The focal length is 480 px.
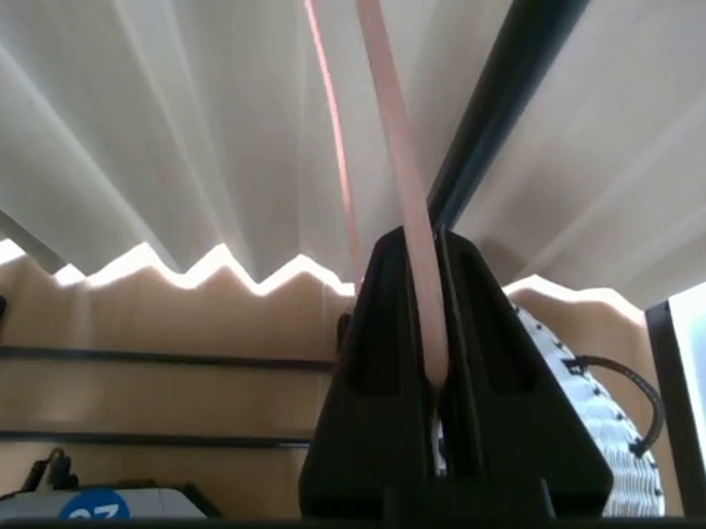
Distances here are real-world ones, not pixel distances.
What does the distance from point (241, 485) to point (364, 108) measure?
721mm

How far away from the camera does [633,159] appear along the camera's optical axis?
27.37 inches

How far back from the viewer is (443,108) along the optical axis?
59.9 cm

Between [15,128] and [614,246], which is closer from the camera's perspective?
[15,128]

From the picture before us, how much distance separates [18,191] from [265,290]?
1.510 ft

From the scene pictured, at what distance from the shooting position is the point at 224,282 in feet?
3.394

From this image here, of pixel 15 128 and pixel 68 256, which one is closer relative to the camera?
pixel 15 128

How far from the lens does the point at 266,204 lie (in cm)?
82.9

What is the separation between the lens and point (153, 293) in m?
1.016

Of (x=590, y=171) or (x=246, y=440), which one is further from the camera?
(x=246, y=440)

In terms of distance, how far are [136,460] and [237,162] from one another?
1.954 feet

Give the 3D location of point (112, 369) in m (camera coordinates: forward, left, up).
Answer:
(0.960, 0.461, -0.204)

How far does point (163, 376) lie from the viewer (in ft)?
3.161

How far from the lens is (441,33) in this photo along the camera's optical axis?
0.492 m

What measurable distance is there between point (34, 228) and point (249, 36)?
0.561m

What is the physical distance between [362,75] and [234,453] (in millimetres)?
730

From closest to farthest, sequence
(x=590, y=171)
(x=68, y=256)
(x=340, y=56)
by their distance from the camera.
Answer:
(x=340, y=56) → (x=590, y=171) → (x=68, y=256)

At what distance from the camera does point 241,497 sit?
906 mm

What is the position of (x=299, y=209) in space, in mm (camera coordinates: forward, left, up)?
(844, 90, 95)

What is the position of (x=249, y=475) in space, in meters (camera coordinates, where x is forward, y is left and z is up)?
(0.918, 0.193, -0.399)

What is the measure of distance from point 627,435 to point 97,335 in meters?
0.942

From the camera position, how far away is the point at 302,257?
1.042 metres

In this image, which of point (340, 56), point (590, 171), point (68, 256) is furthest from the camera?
point (68, 256)
